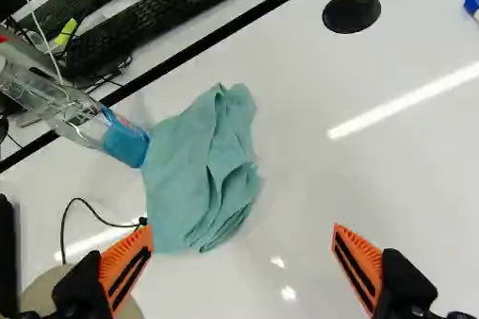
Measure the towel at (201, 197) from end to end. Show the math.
Actual size ≈ 24.3 cm
Opposite edges: (196, 99), (205, 252)
Size in pixels = √((205 − 196)² + (252 − 99)²) = 153 px
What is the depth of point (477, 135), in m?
0.27
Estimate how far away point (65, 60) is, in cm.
49.5
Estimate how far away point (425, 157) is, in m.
0.28
